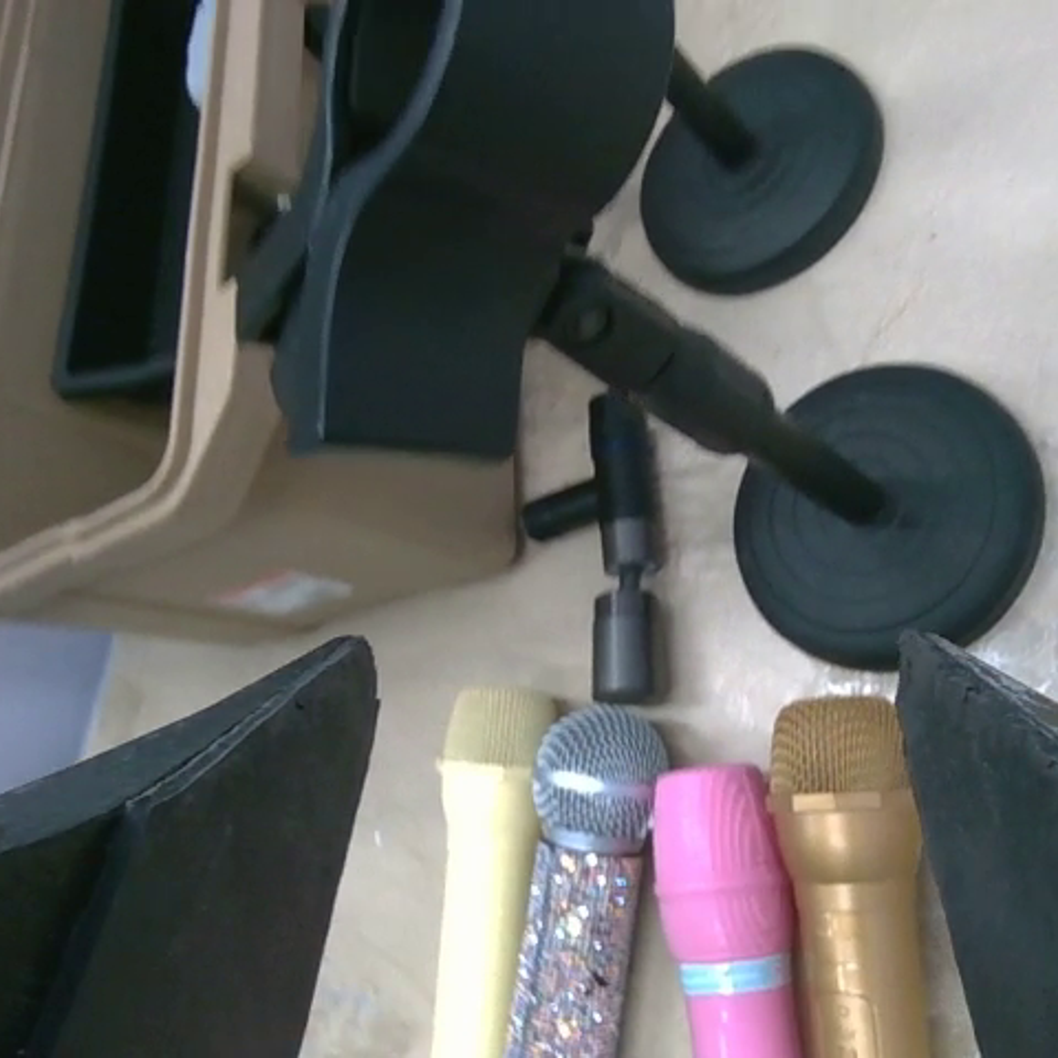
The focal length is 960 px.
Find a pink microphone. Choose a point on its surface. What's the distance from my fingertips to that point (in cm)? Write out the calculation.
Where the fingertips would meet: at (627, 712), depth: about 14.8 cm
Pink microphone: at (721, 887), depth: about 29.8 cm
Forward = object depth - fingertip depth = 29.8 - 14.8 = 15.0 cm
Right of the fingertips: about 2.7 cm
Down from the fingertips: about 8.1 cm
Distance = sqrt(forward^2 + right^2 + down^2) = sqrt(15.0^2 + 2.7^2 + 8.1^2) = 17.3 cm
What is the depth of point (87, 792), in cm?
8.5
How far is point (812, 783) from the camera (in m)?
0.283
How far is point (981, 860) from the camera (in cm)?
11.5
